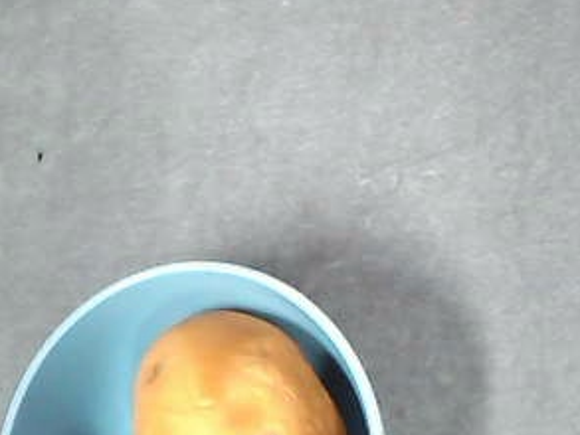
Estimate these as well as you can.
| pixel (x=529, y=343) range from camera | 27.8 cm |
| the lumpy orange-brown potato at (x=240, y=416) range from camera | 23.8 cm |
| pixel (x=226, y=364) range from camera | 24.7 cm |
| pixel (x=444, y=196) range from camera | 30.3 cm |
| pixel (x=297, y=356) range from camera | 25.6 cm |
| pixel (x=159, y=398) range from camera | 25.0 cm |
